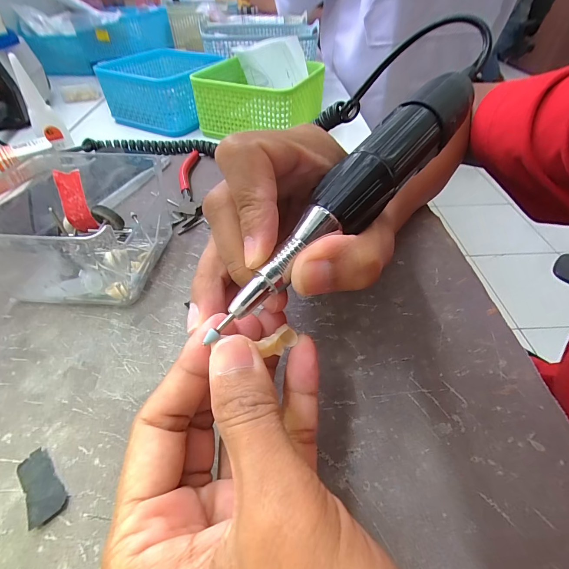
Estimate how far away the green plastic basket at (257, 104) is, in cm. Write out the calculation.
Edges: (194, 100), (324, 80)
Real span ≈ 16.7 cm
Apparent span = √((324 − 194)² + (100 − 80)²) = 132 px
Focal length ≈ 320 px
Depth = focal length × real span ÷ apparent span = 320 × 16.7 ÷ 132 = 40.5 cm
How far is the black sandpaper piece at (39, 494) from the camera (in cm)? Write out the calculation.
Edges: (35, 450), (50, 521)
Real span ≈ 3.1 cm
Apparent span = √((50 − 35)² + (521 − 450)²) = 73 px
Depth = focal length × real span ÷ apparent span = 320 × 3.1 ÷ 73 = 13.6 cm
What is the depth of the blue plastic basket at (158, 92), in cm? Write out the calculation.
Edges: (96, 64), (214, 63)
Real span ≈ 16.2 cm
Apparent span = √((214 − 96)² + (64 − 63)²) = 118 px
Depth = focal length × real span ÷ apparent span = 320 × 16.2 ÷ 118 = 43.9 cm
